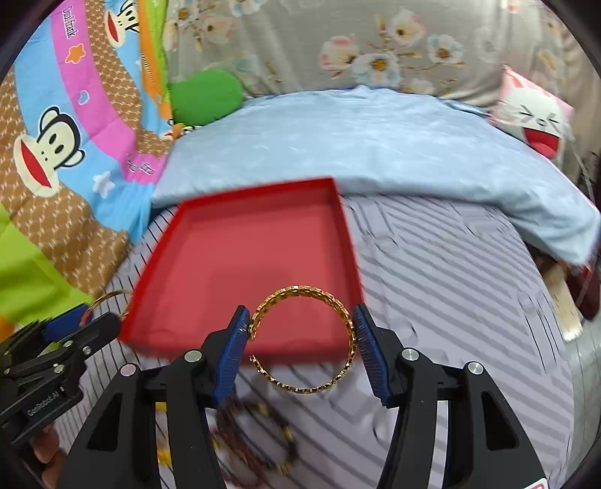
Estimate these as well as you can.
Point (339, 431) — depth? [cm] Roughly 14.3 centimetres from the viewpoint.
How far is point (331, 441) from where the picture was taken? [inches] That's 5.4 inches.
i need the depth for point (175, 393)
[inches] Estimated at 2.2 inches.
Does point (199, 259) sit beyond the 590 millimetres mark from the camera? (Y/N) N
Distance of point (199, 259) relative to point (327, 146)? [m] It's about 0.319 metres.
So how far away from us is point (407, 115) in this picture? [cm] I'd say 58.5 centimetres.
